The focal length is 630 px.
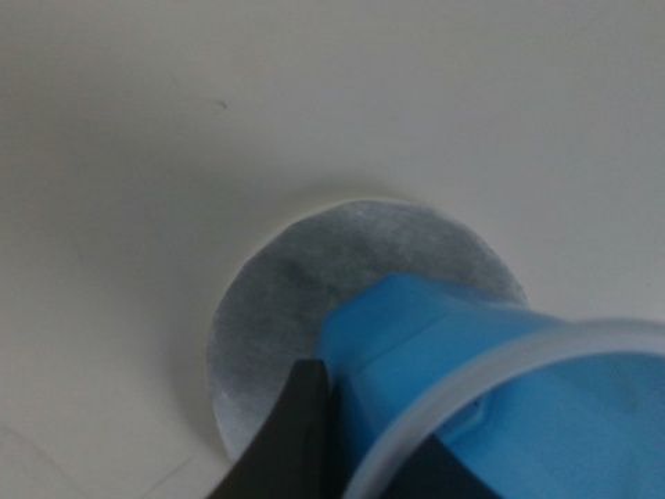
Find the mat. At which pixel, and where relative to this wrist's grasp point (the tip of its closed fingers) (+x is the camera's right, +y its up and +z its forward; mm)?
(294, 300), offset (-13, 16, 43)

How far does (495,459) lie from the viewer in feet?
0.51

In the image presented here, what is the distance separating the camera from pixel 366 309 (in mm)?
162

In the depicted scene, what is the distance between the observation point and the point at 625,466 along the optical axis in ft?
0.55

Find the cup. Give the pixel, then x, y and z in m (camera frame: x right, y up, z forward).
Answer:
[474, 376], at (0.034, -0.031, 0.151)

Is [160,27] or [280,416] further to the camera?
[160,27]

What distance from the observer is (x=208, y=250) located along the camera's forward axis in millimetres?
160

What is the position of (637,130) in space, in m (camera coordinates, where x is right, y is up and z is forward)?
(0.085, 0.033, 0.177)

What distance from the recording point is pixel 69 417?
15.8 cm

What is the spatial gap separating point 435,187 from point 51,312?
103 millimetres

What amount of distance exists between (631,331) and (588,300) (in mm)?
17

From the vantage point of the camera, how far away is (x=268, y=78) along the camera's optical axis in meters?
0.16

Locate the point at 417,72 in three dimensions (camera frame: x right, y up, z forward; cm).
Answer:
(2.2, 4.6, 16.5)

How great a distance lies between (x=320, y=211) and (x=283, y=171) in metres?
0.01

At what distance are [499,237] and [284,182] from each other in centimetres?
6.1

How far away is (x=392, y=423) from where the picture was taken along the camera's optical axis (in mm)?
90

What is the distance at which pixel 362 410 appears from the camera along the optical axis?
0.10 metres

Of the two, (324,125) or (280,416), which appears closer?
(280,416)
